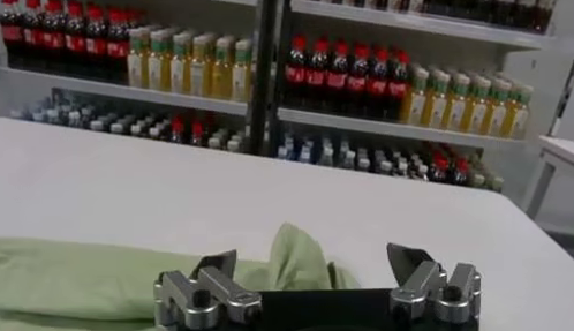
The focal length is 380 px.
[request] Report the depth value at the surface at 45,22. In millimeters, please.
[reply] The camera is 1319 mm from the surface at 45,22.
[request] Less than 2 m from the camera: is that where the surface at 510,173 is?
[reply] yes
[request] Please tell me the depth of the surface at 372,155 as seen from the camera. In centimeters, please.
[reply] Maybe 147.9 cm.
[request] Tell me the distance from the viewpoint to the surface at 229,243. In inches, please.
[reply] 15.7 in or so.
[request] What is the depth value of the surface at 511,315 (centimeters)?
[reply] It's about 34.2 cm away.
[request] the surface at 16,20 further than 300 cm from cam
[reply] no
